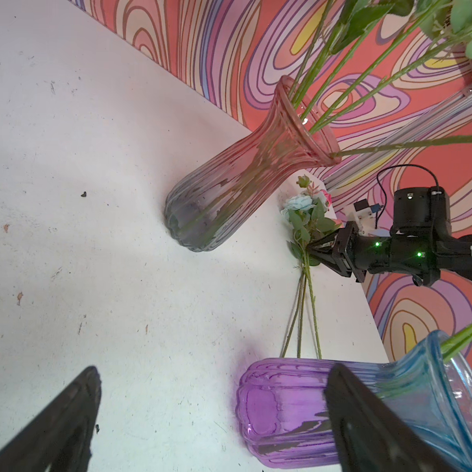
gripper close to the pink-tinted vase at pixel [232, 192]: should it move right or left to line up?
right

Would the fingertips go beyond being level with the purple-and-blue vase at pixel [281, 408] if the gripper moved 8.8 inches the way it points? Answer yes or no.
Yes

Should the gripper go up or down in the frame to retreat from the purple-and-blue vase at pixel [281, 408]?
up

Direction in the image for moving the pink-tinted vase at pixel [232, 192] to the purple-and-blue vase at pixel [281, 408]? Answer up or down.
down

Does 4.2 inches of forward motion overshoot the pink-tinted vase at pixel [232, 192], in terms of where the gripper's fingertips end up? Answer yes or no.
No

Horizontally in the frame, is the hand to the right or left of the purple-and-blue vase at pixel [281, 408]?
left

